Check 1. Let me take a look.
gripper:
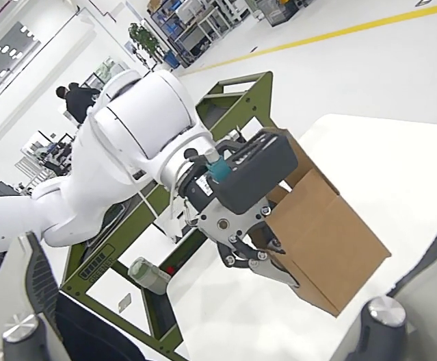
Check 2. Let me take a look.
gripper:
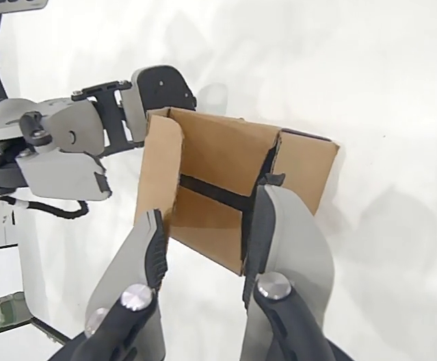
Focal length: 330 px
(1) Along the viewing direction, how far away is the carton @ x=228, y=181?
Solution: 0.17 m, roughly.
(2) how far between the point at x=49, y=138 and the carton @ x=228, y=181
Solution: They're about 0.09 m apart.
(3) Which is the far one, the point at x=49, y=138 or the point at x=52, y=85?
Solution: The point at x=52, y=85 sits farther back.
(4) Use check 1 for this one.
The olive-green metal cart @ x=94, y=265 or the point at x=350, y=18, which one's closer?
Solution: The olive-green metal cart @ x=94, y=265 is the nearer one.
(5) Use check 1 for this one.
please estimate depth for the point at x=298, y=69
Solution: 3.07 m or so.
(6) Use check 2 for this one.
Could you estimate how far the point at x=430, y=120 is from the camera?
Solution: Approximately 0.19 m.
